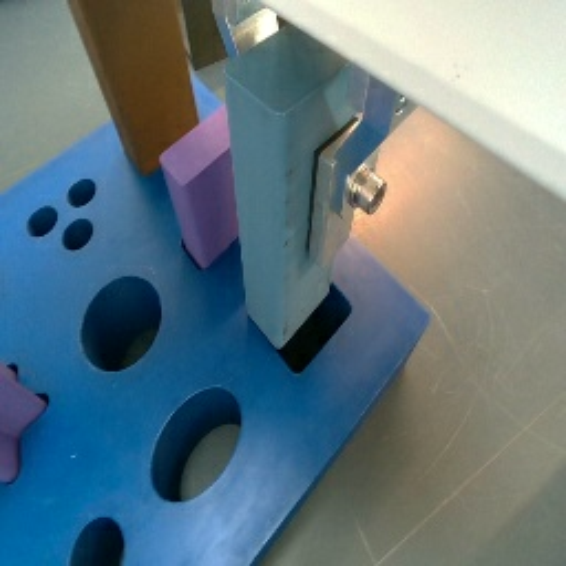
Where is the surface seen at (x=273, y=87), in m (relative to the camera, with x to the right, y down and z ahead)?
(-0.001, -0.048, 0.111)

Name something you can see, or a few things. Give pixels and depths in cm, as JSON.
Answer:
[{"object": "pink block", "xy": [204, 186], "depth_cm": 16.4}]

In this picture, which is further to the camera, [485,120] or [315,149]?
[315,149]

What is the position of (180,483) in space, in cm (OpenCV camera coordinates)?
(-5.5, 8.5, 19.7)

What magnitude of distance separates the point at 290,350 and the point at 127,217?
121 millimetres

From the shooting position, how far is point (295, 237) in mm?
143

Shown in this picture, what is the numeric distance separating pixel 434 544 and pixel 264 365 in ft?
0.386

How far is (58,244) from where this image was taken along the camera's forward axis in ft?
0.679

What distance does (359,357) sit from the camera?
0.573ft

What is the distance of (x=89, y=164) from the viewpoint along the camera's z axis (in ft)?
0.766

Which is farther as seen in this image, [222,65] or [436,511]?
[222,65]

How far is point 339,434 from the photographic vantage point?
160 millimetres

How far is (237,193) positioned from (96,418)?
106 millimetres

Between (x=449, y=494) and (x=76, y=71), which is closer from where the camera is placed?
(x=449, y=494)

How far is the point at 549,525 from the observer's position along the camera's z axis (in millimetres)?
186

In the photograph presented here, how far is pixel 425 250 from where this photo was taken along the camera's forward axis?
260 mm

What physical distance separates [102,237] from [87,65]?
0.789ft

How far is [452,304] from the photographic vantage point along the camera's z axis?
24.2cm
